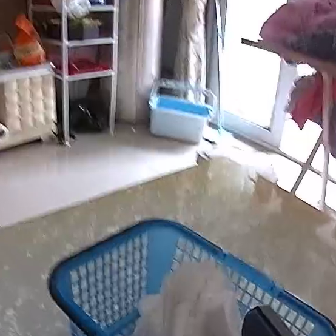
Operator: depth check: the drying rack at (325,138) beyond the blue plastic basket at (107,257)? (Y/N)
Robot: Y.
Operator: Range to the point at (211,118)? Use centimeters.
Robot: 226.2 centimeters.
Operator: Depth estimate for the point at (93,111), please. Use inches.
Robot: 81.9 inches.
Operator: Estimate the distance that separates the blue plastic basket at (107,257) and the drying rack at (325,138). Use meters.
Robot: 0.872 meters.
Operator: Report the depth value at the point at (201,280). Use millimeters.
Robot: 346 millimeters.
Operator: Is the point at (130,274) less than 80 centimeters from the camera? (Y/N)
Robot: Y.
